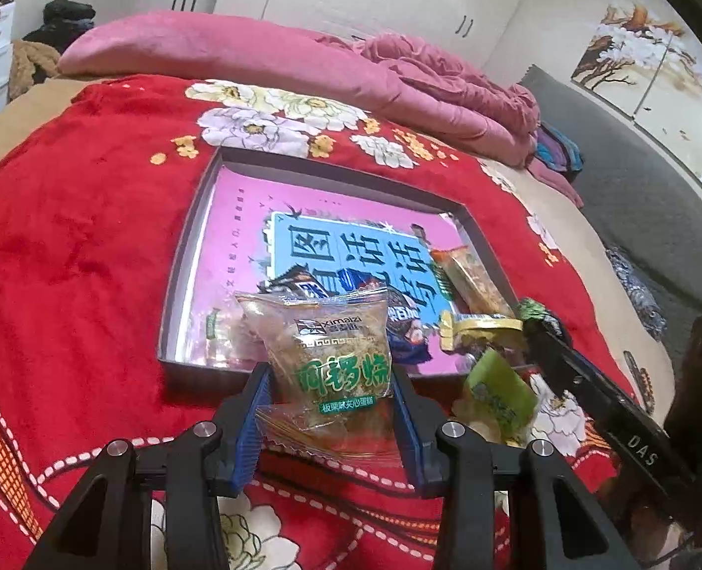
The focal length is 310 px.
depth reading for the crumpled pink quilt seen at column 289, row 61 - 19 inches.
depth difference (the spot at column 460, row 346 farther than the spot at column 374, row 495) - 4 inches.
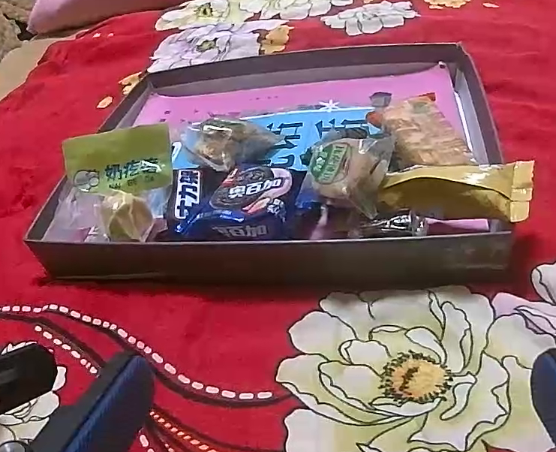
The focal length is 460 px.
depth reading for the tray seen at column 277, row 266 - 9 inches.
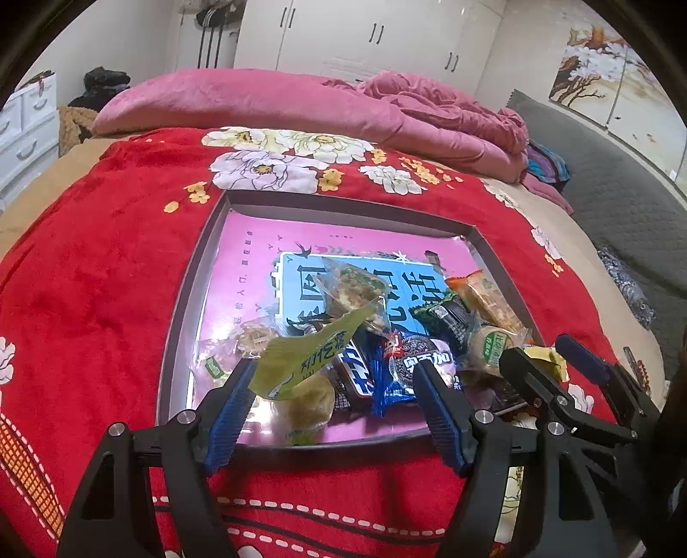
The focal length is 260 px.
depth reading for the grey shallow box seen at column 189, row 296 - 6 inches.
